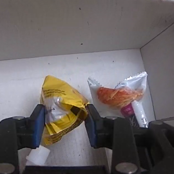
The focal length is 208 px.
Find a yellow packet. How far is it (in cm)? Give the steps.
Location: (62, 107)
Edge pixels: (46, 110), (85, 109)
Size in pixels = sqrt((85 - 46)^2 + (110 - 109)^2) = 39 px
Physical size ≈ 2.7 cm
Distance from the camera = focal length * physical size / size in pixels = 208 * 2.7 / 39 = 14.4 cm
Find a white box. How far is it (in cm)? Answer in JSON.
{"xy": [29, 34], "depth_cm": 18.1}
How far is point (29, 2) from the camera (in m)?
0.141
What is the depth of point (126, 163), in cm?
6.1
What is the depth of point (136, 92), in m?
0.170
